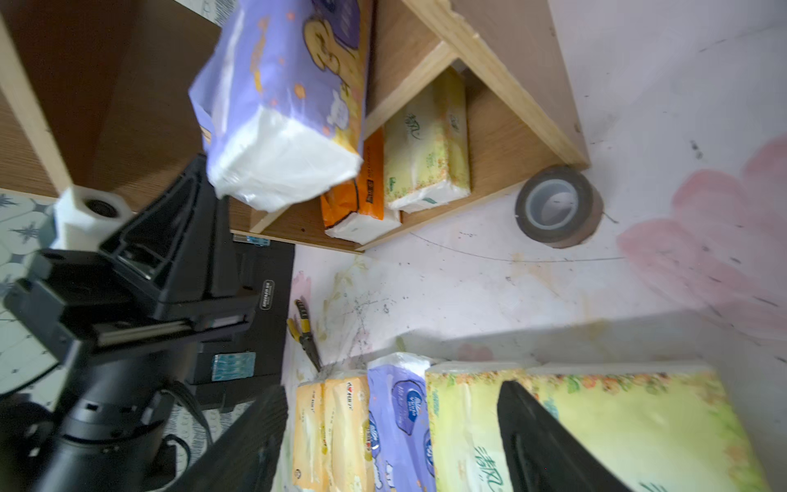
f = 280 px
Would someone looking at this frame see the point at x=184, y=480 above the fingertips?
No.
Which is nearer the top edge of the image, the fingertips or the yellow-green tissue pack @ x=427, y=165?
The yellow-green tissue pack @ x=427, y=165.
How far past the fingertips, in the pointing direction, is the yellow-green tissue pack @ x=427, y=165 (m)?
0.21 m.
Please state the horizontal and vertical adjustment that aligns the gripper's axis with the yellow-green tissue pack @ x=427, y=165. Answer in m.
Right: 0.03 m and up: 0.03 m.
